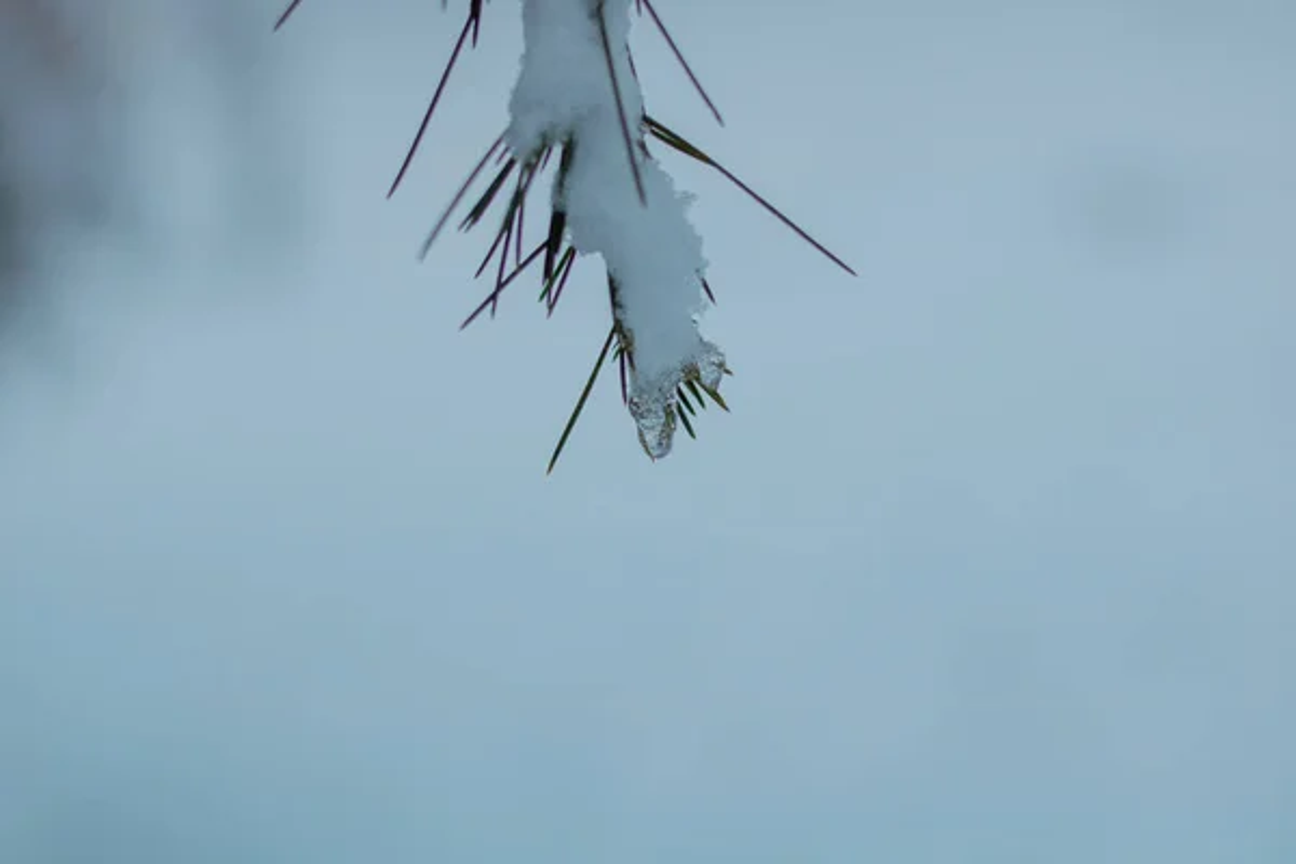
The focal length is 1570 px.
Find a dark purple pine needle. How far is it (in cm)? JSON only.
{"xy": [739, 184], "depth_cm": 23.0}
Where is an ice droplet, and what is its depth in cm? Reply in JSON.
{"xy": [664, 398], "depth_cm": 23.8}
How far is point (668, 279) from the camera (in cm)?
23.5
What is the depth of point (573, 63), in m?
0.226
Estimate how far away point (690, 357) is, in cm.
23.5
